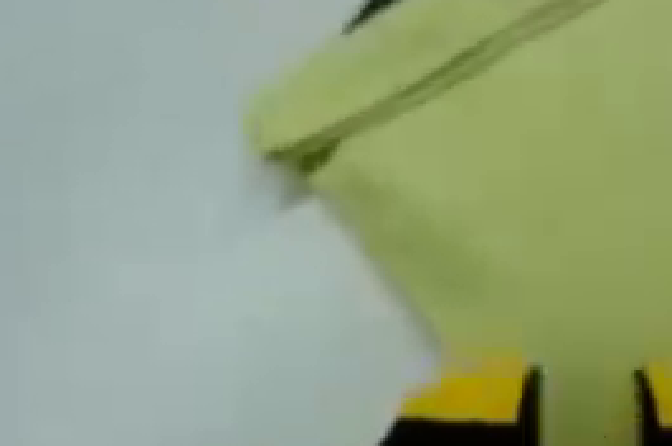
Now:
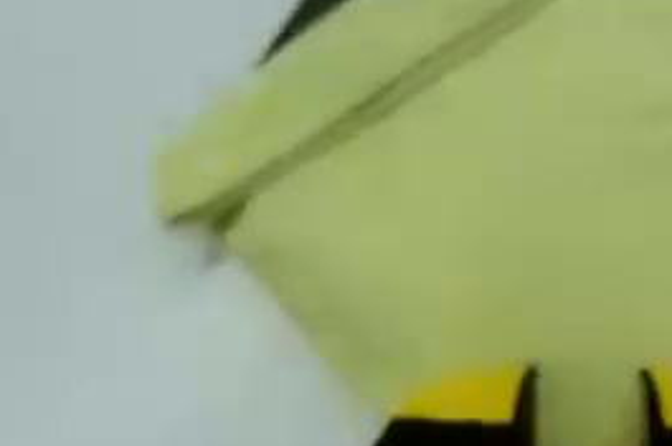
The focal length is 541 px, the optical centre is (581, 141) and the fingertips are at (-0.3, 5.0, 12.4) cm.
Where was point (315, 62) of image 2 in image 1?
[396, 33]
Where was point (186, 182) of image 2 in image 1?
[281, 126]
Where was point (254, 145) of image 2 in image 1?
[340, 100]
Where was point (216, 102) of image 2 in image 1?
[307, 60]
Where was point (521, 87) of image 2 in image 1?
[573, 67]
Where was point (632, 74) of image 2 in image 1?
[670, 64]
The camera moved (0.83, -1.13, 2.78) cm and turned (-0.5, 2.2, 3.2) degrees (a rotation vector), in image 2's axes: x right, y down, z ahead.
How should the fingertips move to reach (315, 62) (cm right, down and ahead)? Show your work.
Match in image 1: (396, 33)
Lens distortion: too large to triangulate
Estimated depth ≈ 15.4 cm
Right of the camera ≈ -8.4 cm
Down from the camera ≈ -2.5 cm
Offset = (right, down, depth) − fingertips = (-8.4, -2.5, 15.4) − (-0.3, 5.0, 12.4) = (-8.1, -7.5, 3.0) cm
Between the fingers? no
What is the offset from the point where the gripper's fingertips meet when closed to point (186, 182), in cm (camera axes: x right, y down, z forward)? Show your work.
Match in image 1: (281, 126)
Lens distortion: too large to triangulate
Estimated depth ≈ 12.5 cm
Right of the camera ≈ -11.4 cm
Down from the camera ≈ 1.2 cm
Offset = (right, down, depth) − fingertips = (-11.4, 1.2, 12.5) − (-0.3, 5.0, 12.4) = (-11.1, -3.8, 0.1) cm
Between the fingers? no
